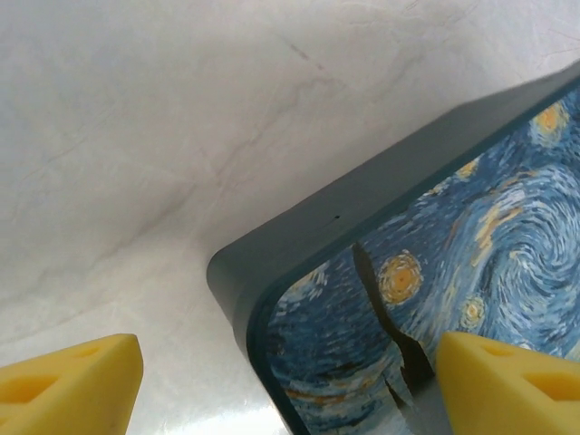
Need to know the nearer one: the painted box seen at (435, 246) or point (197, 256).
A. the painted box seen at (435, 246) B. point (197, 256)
A.
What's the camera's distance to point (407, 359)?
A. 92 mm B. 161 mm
A.
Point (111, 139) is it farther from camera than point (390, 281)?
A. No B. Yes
B.
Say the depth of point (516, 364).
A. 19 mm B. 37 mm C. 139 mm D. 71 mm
D.
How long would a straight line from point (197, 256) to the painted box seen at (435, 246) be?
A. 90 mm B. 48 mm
A.
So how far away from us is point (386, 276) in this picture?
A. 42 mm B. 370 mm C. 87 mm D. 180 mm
C.
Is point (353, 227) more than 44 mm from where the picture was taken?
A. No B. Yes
B.
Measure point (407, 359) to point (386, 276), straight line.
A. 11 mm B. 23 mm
B.
